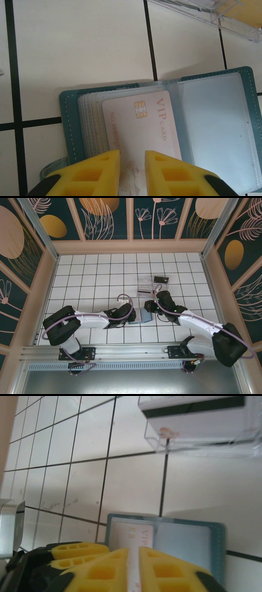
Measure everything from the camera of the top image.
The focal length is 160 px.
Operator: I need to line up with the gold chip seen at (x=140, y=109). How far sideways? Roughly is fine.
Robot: Right: 6 mm
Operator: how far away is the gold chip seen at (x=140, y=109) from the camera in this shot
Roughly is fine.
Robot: 114 mm
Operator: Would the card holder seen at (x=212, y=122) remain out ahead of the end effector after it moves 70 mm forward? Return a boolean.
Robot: False
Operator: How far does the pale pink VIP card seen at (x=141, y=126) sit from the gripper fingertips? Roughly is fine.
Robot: 25 mm
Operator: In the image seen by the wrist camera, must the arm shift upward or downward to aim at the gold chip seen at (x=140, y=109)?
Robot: Up
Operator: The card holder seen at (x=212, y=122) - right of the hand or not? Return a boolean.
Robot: True
